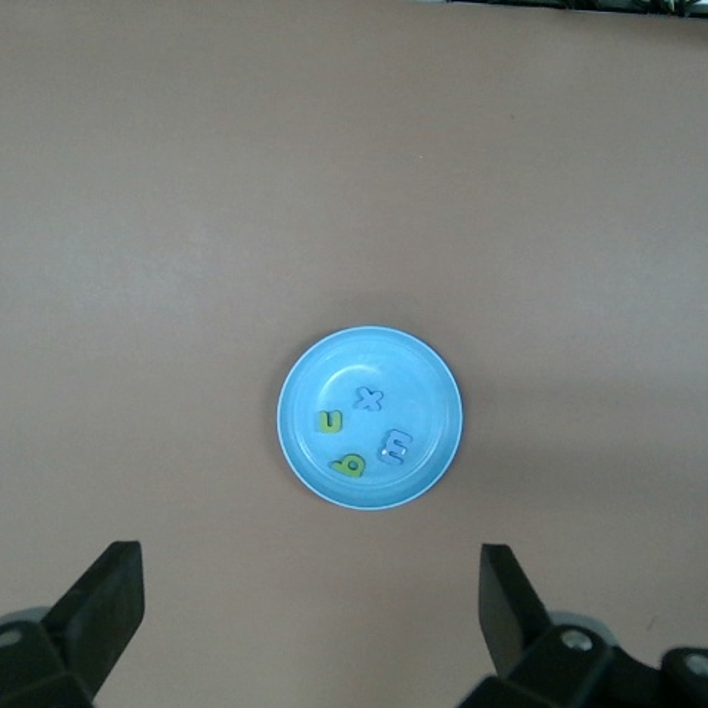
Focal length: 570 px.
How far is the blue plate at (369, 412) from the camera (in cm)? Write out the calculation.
True span ≈ 20.1 cm
Opposite edges: (304, 483), (435, 353)
Span in pixels = √((435 − 304)² + (483 − 353)²) = 185 px
Depth = focal length × true span ÷ span in pixels = 570 × 20.1 ÷ 185 = 61.9 cm
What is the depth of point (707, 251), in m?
0.64
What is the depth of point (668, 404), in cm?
65.1
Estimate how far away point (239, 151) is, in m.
0.62
